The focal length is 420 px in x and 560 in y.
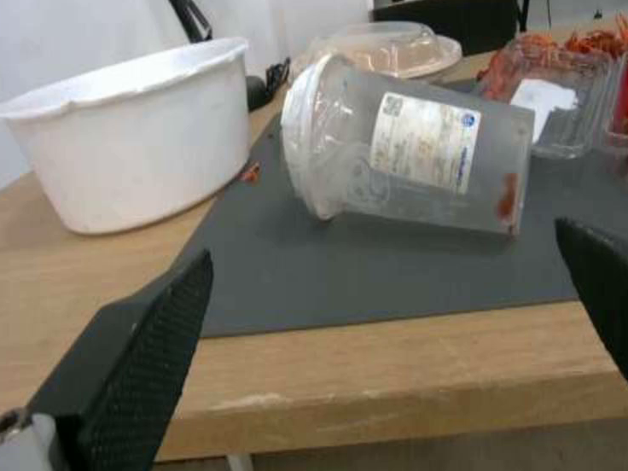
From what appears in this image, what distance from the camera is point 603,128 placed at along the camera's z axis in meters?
0.26

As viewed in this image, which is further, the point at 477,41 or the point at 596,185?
the point at 477,41

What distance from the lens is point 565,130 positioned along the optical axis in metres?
0.32

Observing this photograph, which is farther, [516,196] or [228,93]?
[228,93]

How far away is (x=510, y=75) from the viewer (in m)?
0.41

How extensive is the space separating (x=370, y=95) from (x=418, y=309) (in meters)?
0.10

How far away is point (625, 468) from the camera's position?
91.8 cm

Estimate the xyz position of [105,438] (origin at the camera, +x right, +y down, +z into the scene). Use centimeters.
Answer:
(-3.6, 2.6, 7.6)

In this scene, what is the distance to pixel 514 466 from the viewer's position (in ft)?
3.22

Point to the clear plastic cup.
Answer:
[415,143]

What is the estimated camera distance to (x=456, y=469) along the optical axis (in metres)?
1.00

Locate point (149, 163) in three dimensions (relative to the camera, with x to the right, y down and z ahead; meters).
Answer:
(-0.135, -0.045, 0.355)

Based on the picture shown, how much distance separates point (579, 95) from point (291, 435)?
341 mm

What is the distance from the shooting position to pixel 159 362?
0.09 m

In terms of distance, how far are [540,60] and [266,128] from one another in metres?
0.33

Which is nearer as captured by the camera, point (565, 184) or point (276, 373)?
point (276, 373)

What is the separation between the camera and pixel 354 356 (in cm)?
20.6

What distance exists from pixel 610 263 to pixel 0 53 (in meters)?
1.05
